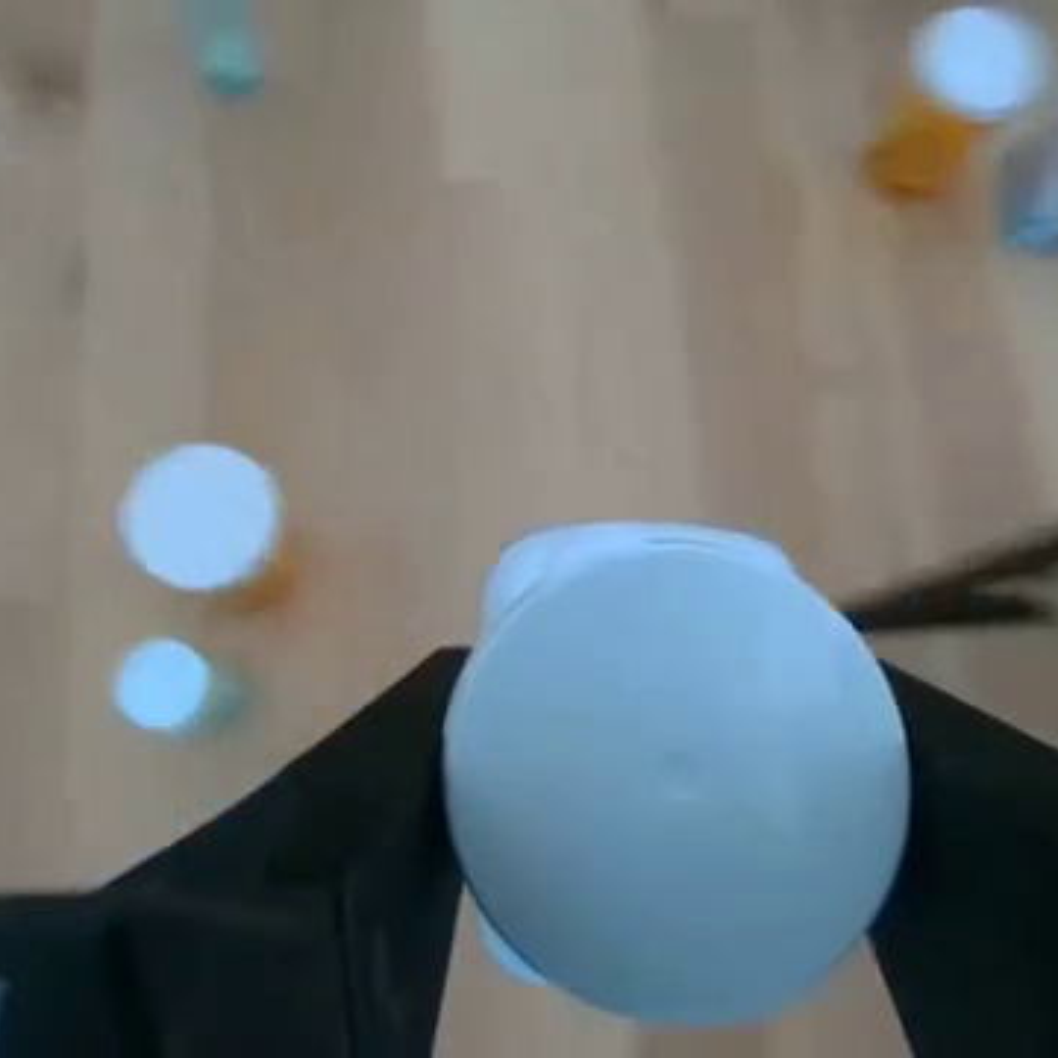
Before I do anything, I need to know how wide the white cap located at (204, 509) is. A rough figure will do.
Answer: 5 centimeters
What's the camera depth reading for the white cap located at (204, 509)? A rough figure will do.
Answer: 28 centimeters
